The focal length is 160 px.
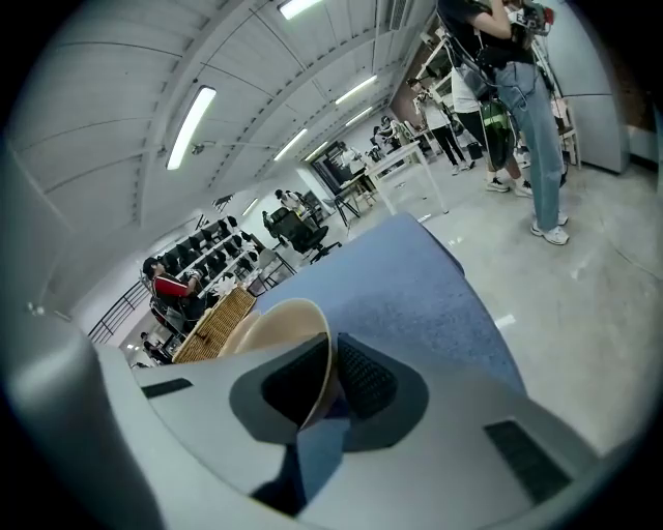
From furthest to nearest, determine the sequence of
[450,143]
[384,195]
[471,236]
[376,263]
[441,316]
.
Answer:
[450,143], [384,195], [471,236], [376,263], [441,316]

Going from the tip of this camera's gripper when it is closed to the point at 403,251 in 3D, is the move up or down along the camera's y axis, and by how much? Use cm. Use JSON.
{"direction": "up", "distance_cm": 6.6}

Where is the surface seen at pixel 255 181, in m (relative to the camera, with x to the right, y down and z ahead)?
(-2.475, -2.443, 4.271)

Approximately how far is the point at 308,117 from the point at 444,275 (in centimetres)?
526.0

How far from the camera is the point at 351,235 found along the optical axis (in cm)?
276.6

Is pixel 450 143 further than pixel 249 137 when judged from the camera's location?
No

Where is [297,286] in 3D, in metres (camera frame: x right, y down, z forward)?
(-0.088, 0.063, 0.365)

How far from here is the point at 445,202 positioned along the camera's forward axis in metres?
1.591

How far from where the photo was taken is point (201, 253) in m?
2.170

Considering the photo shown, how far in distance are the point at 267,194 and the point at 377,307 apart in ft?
17.389

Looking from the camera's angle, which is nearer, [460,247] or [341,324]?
[341,324]

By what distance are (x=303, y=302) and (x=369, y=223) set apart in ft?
8.903

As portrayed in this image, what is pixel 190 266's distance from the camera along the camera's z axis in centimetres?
190.6

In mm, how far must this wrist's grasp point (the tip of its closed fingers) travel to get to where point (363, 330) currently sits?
62

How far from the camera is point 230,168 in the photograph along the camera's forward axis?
2.891m

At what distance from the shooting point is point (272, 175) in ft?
14.752

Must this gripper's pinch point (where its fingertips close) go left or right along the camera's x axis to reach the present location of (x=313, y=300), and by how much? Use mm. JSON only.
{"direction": "left", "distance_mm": 30}

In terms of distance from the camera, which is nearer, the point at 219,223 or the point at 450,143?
the point at 450,143

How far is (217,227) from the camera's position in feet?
8.568

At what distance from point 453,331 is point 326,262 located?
294 mm

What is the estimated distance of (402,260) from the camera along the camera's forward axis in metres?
0.199

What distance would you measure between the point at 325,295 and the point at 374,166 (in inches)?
59.65

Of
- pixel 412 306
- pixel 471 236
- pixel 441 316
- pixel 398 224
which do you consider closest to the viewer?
pixel 441 316

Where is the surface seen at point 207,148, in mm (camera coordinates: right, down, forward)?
(-2278, -2001, 1975)

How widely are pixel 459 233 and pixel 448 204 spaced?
0.643m

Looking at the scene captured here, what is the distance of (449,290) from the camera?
4.82 inches

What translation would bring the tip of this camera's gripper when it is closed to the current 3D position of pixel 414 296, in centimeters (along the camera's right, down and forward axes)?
(8.7, -1.6, 3.8)
